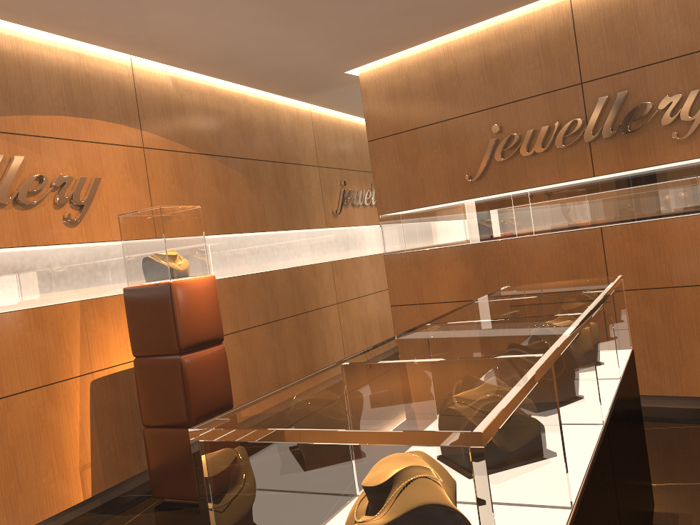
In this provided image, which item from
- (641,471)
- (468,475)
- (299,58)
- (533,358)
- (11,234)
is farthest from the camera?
(299,58)

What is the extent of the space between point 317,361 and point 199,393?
2.94 meters

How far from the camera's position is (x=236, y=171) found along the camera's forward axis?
6191mm

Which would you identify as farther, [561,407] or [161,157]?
[161,157]

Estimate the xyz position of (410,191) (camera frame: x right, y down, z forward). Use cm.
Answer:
(58, -68, 609)

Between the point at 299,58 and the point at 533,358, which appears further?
the point at 299,58

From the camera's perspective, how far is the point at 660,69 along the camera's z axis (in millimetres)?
4636

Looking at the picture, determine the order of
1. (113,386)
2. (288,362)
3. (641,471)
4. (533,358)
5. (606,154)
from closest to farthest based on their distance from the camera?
(533,358)
(641,471)
(113,386)
(606,154)
(288,362)

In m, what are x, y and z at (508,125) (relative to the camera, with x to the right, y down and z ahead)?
(1.36, -1.17, 5.40)

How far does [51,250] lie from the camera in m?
4.32

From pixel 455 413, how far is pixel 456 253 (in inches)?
190

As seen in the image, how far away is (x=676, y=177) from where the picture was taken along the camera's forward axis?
183 inches

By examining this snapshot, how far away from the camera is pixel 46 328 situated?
4.21 metres

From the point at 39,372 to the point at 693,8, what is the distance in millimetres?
5129

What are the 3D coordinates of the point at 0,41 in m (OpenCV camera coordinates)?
(-2.29, -1.45, 4.16)

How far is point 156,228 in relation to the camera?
4208mm

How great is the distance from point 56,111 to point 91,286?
4.11 feet

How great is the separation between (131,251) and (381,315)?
4790mm

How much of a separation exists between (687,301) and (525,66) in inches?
89.1

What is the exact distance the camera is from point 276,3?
4394 millimetres

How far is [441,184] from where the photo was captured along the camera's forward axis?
5.87 meters

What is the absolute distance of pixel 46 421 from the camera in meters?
4.14
